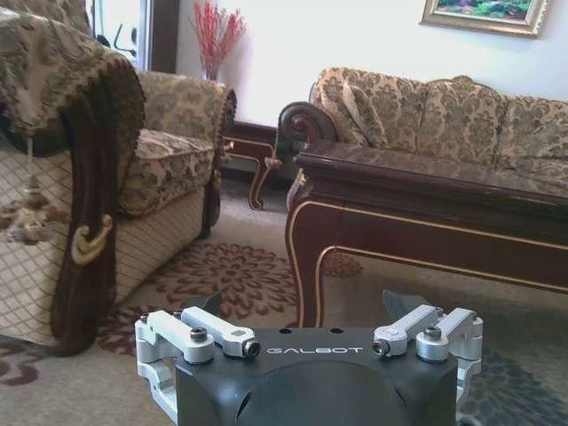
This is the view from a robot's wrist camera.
[request] Is the surface at (x=552, y=44) at a shallower depth than the surface at (x=527, y=307)? Answer in JSON.
[reply] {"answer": false}
[request] distance camera the surface at (x=27, y=144)
Give it in meters. Answer in JSON.
[reply] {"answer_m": 0.54}
[request] How much extra depth does the surface at (x=525, y=50) have over the surface at (x=209, y=156)? Give it in meters. Answer in JSON.
[reply] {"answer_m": 1.22}
[request] is the surface at (x=377, y=23) further away than 6.1 metres from cam
Answer in JSON.
[reply] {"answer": false}
